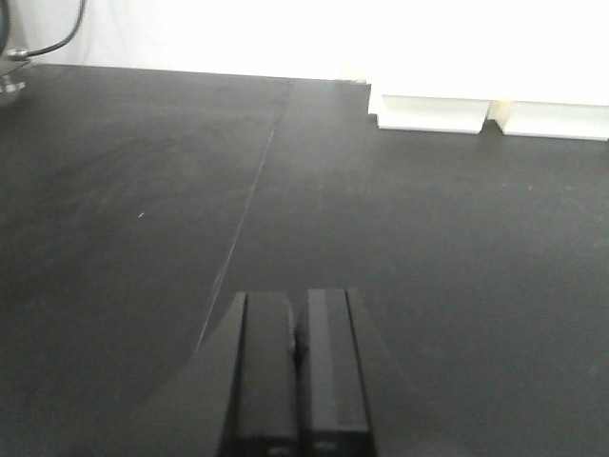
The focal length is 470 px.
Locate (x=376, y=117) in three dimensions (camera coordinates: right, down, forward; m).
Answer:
(0.111, -0.122, 0.643)

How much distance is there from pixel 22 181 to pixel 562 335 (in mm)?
493

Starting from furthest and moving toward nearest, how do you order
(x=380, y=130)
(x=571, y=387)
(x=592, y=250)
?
(x=380, y=130) → (x=592, y=250) → (x=571, y=387)

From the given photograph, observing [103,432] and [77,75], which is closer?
[103,432]

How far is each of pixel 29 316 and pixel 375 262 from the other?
0.254 meters

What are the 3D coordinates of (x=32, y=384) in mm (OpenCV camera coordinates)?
(-155, 105, 281)

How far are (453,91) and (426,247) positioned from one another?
247 millimetres

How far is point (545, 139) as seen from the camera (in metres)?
0.592

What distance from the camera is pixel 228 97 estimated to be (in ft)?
2.305

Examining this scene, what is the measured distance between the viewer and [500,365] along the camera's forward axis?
0.976ft

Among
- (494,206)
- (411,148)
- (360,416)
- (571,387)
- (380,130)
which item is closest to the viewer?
(360,416)

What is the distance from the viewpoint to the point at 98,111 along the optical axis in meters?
0.645

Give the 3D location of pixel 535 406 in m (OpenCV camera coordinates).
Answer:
(0.138, 0.115, 0.274)

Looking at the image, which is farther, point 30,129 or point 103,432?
point 30,129

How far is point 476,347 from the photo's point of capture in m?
0.309

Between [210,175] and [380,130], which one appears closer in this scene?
[210,175]

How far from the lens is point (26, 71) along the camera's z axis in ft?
2.563

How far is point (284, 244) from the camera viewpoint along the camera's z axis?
0.398 m

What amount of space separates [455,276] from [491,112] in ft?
1.120

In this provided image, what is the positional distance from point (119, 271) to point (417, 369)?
0.229 metres

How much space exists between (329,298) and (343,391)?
2.9cm

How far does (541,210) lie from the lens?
1.489ft

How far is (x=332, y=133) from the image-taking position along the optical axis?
596 mm
